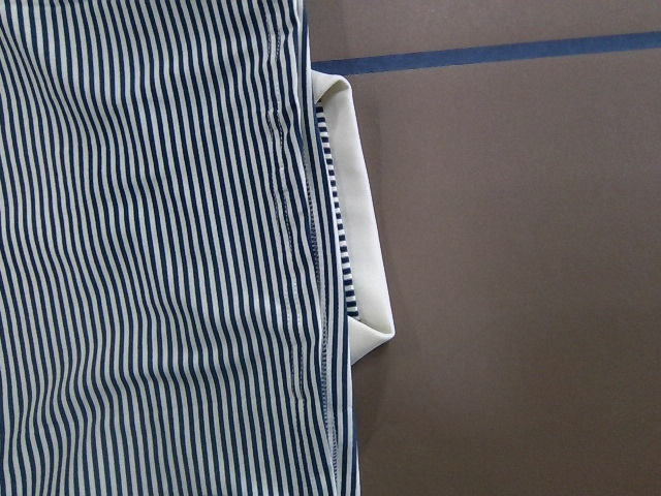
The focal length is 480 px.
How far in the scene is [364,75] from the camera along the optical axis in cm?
29.3

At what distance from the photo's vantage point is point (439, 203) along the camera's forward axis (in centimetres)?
29.2

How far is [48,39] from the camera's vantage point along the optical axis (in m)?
0.288

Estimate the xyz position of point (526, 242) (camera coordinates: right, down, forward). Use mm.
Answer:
(118, -3, 291)

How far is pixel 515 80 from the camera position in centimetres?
29.0

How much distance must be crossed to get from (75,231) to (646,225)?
34.6 cm

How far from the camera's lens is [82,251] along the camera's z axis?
293 millimetres

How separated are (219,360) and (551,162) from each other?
0.234 meters

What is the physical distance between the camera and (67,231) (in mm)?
291

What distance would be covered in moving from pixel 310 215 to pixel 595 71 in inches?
7.60

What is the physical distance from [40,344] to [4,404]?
0.044 meters

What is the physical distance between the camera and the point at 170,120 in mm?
288

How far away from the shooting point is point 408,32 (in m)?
0.292

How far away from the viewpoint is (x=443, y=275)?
0.293 meters

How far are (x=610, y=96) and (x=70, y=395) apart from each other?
0.380 metres

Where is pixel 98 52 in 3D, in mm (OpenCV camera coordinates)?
(-141, -118, 289)

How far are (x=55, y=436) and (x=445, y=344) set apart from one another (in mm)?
249

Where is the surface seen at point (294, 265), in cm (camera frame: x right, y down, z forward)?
(-2.2, 1.1, 28.8)
